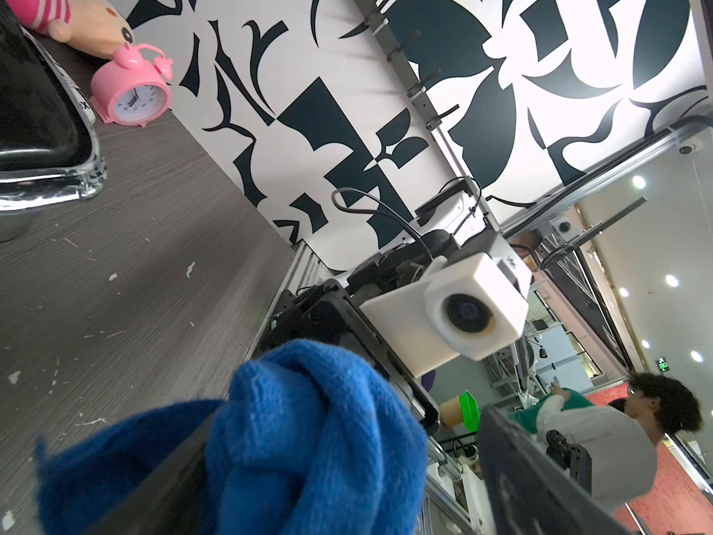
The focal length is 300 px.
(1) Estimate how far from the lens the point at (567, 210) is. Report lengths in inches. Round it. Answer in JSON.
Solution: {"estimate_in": 29}
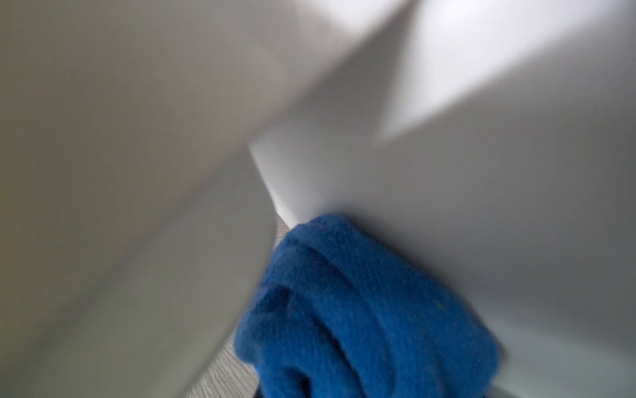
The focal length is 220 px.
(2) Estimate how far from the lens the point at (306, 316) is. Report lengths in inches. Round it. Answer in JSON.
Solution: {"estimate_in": 3}
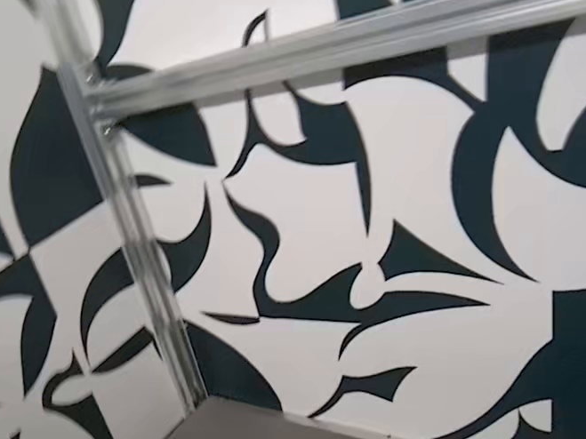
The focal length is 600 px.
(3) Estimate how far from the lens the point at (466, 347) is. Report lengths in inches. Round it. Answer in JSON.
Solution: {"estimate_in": 24}
